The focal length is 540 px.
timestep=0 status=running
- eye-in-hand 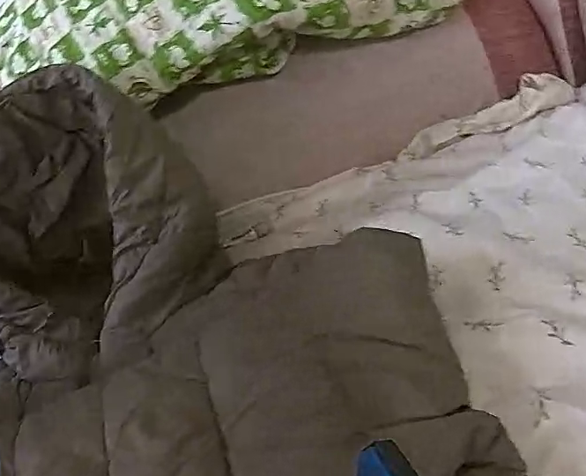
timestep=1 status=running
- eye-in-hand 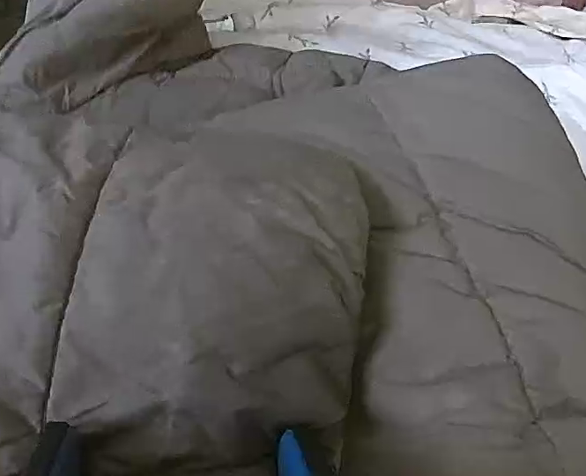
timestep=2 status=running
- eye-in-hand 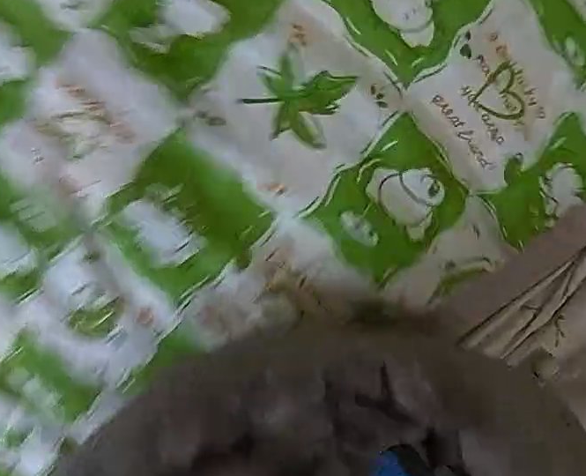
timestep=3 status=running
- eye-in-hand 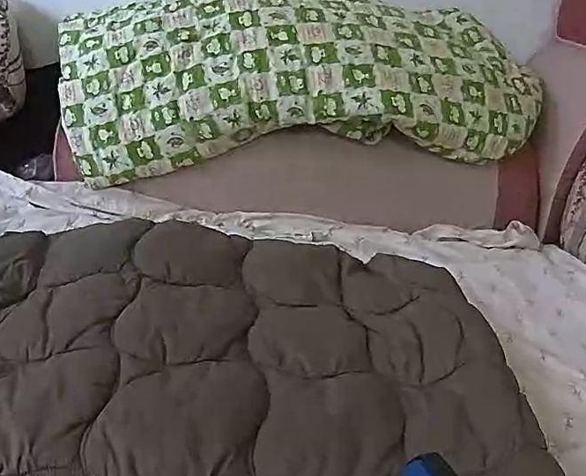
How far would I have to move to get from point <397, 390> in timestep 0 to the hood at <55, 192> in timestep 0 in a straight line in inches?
14.4 in
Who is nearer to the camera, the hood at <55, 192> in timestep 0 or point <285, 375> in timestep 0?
point <285, 375> in timestep 0
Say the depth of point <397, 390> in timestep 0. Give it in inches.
10.1 in
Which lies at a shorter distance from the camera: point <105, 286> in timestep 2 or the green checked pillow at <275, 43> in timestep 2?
the green checked pillow at <275, 43> in timestep 2
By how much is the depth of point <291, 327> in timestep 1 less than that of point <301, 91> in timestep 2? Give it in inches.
1.5 in
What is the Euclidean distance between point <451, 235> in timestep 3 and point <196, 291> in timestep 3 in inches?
21.2 in
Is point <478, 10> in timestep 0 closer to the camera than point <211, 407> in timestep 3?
no
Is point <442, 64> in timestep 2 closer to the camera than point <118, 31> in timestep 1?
yes
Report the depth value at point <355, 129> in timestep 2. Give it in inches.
6.0 in
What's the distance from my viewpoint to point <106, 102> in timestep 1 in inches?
9.0 in
